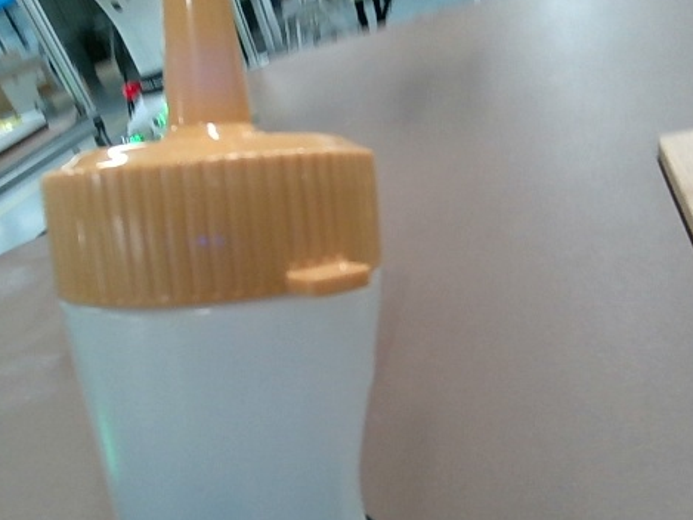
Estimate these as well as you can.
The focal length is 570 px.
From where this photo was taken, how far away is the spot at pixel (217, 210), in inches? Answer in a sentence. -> In this image, the depth of the spot at pixel (217, 210) is roughly 2.9 inches.
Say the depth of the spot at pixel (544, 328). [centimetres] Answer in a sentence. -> The range from the camera to the spot at pixel (544, 328) is 39.0 centimetres.
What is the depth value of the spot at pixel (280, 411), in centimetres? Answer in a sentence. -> The camera is separated from the spot at pixel (280, 411) by 8.0 centimetres.
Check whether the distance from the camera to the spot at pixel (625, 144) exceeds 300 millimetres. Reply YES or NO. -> YES
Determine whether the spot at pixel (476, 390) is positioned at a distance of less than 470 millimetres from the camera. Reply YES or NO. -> YES
